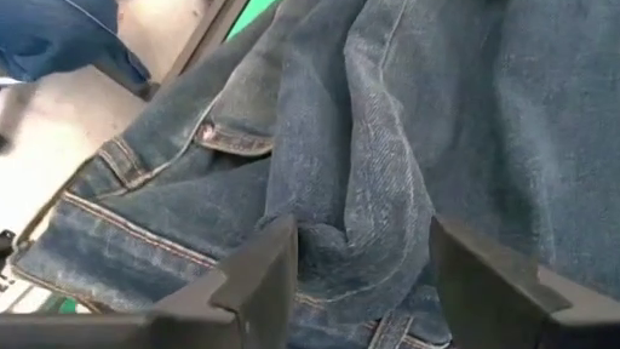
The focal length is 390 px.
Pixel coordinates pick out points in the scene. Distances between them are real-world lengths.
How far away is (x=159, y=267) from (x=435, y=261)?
83 mm

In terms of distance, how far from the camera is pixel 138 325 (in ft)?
0.112

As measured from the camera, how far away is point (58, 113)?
3.422 feet

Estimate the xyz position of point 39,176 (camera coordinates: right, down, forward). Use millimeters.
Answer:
(-701, 5, 1032)

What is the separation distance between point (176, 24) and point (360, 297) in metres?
1.150

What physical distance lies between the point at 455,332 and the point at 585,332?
0.044m

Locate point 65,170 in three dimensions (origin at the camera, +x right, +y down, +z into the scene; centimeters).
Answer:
(-63.7, -1.1, 103.9)

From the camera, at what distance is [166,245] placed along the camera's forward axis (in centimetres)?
12.2

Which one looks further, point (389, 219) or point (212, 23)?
point (212, 23)

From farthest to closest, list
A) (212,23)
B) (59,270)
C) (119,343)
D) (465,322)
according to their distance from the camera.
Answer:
(212,23) → (59,270) → (465,322) → (119,343)

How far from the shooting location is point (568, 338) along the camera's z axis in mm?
54

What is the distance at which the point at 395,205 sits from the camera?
10.8 centimetres

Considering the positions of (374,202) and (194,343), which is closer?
(194,343)

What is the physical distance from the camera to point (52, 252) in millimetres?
125

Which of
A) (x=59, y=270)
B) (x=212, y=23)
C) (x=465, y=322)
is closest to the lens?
(x=465, y=322)

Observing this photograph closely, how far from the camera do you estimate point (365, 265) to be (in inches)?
4.35

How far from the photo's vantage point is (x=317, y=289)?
0.115 meters

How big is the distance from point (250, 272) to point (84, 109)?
1.157m

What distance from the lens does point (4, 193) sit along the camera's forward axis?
3.352 feet

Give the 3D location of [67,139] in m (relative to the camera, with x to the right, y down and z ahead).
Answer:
(-0.636, -0.091, 1.043)

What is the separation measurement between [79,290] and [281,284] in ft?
0.267

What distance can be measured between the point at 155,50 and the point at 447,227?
115.2cm

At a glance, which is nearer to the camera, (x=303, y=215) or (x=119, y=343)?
(x=119, y=343)
